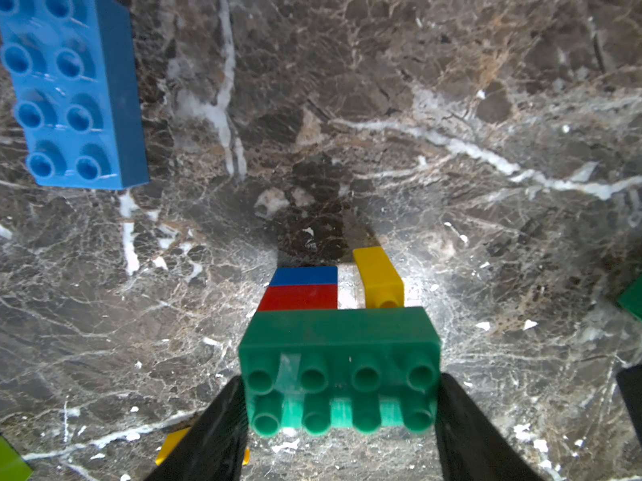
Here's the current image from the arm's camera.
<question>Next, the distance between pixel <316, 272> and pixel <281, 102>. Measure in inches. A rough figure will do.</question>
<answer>I get 3 inches.</answer>
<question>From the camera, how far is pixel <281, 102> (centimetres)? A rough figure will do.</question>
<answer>12 centimetres.</answer>
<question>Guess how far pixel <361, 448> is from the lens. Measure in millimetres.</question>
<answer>Around 184 millimetres.</answer>
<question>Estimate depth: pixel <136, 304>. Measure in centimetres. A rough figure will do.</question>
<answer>Pixel <136, 304> sits about 15 centimetres away.</answer>
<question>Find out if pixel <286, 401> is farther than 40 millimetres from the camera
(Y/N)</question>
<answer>Y</answer>
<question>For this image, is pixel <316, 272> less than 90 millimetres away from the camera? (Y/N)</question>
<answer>N</answer>
